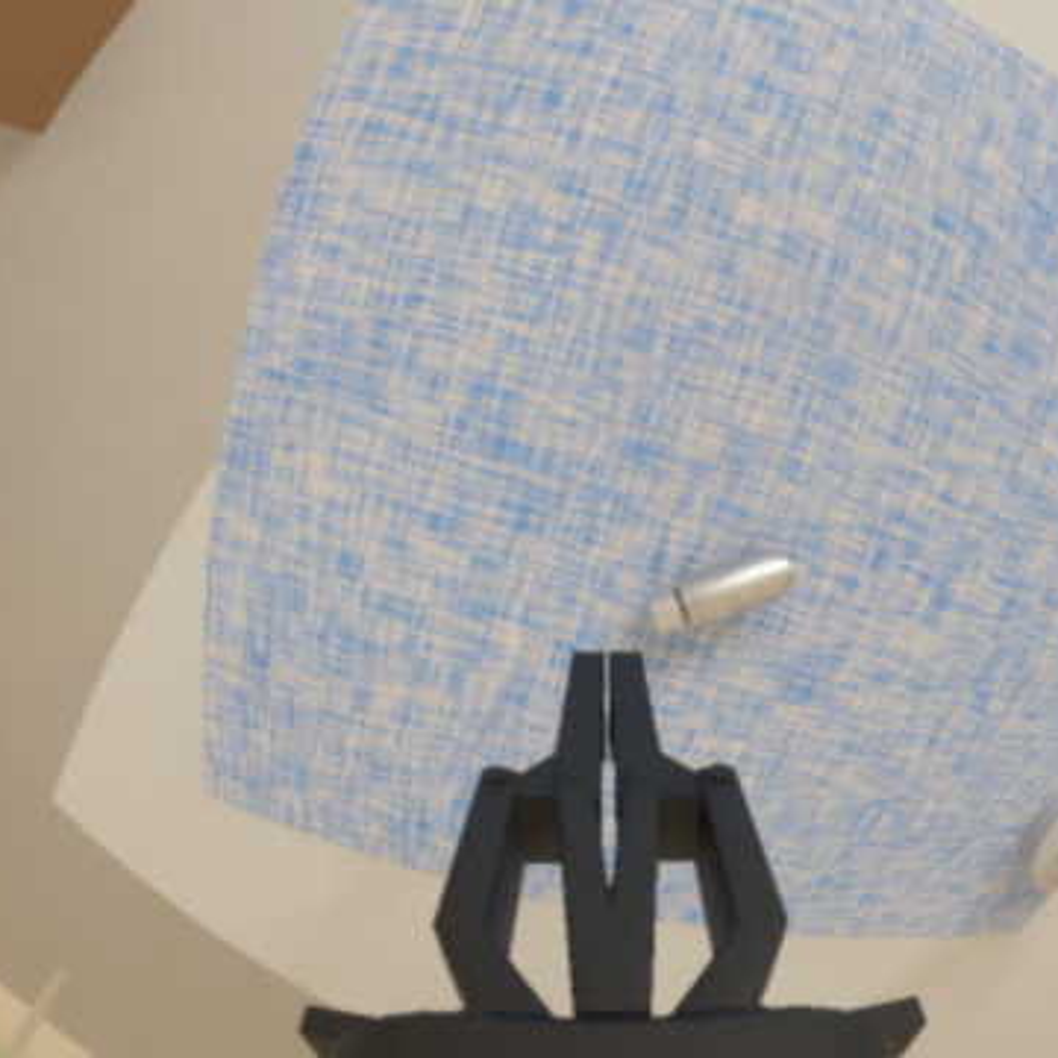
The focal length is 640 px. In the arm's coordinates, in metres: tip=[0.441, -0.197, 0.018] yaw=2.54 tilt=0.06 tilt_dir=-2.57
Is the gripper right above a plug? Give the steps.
Plug: at (721, 592)
Going straight down, the gripper lands at: (601, 585)
Gap right in the image ≈ 0.041 m
Gap up in the image ≈ 0.004 m
Image right, in the arm's axes = (cos(yaw), sin(yaw)) = (cos(2.54), sin(2.54)) = (-0.824, 0.566)
Image up, in the arm's axes = (-sin(yaw), cos(yaw)) = (-0.566, -0.824)
Move = gap right × image right + gap up × image up = 0.041 × (-0.824, 0.566) + 0.004 × (-0.566, -0.824) = (-0.036, 0.020) m
Goal = tip + move = (0.441, -0.197) + (-0.036, 0.020) = (0.405, -0.177) m
Length of the move = √((-0.036)² + 0.020²) = 0.041 m
Lined up (within 0.02 m)? 0.041 ≥ 0.02, so no
